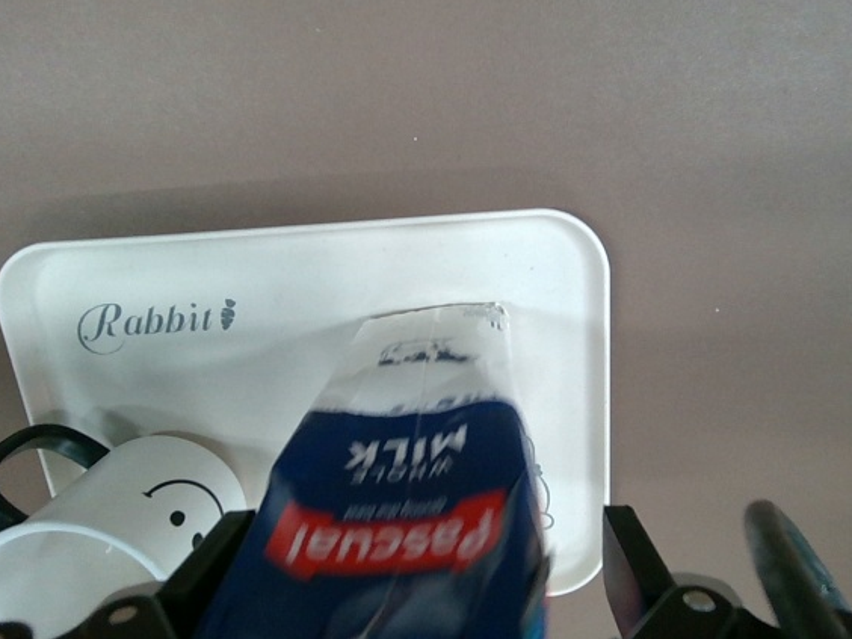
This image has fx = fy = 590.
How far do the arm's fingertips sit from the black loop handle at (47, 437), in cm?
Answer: approx. 24.1 centimetres
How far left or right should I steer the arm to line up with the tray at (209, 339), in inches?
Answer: left: 4.9 inches
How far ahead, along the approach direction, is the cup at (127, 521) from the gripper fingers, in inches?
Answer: approx. 3.2 inches
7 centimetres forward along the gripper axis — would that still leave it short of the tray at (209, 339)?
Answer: yes
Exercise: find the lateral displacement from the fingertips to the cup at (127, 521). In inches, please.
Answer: left: 5.3 inches
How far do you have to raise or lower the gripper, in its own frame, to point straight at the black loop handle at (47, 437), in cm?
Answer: down: 2.3 centimetres
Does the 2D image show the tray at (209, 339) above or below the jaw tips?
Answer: above
